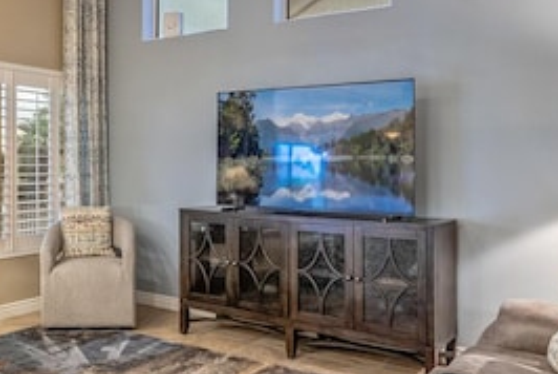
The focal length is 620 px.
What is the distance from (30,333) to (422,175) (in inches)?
113

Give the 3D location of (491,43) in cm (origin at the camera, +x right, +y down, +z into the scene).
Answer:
(127, -88, 383)

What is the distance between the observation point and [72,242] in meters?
4.49

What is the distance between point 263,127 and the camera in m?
4.28

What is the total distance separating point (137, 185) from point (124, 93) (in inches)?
32.4

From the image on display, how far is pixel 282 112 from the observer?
421cm

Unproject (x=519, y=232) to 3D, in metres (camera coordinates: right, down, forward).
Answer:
(1.38, 0.25, 3.80)

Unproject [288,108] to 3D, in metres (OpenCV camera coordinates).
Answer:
(0.05, -0.54, 4.19)

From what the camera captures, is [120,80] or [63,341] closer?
[63,341]

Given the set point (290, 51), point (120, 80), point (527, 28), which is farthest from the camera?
point (120, 80)

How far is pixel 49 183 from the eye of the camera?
4.93m

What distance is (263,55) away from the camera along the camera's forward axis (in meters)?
4.58

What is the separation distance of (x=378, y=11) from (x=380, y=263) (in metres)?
1.68

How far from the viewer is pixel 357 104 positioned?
12.9 ft

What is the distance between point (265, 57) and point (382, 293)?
193 centimetres

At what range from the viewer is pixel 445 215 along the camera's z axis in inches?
157

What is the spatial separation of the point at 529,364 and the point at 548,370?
0.29 ft

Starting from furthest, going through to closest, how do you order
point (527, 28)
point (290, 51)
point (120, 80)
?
point (120, 80)
point (290, 51)
point (527, 28)

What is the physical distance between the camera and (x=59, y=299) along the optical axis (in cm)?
426

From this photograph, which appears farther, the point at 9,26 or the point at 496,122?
the point at 9,26

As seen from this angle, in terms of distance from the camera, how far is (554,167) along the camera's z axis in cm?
370

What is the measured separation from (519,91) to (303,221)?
1.49 metres

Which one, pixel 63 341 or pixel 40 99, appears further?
pixel 40 99
